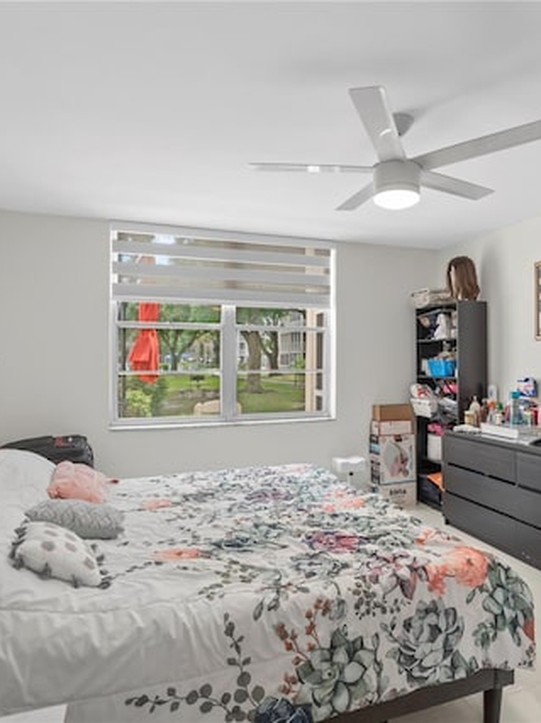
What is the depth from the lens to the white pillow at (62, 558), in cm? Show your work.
Edge pixels: (11, 548), (103, 573)
Real size across the view ≈ 30.9 cm
Size in the image = √((103 − 11)² + (573 − 548)²) = 95 px
Focal length ≈ 520 px
Distance from the camera = focal length × real size ÷ size in the image = 520 × 30.9 ÷ 95 = 169.1 cm
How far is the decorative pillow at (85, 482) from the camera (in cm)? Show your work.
Edge pixels: (50, 477), (114, 484)
Real size across the view ≈ 32.3 cm
Size in the image = √((114 − 50)² + (484 − 477)²) = 64 px
Distance from the camera = focal length × real size ÷ size in the image = 520 × 32.3 ÷ 64 = 262.4 cm
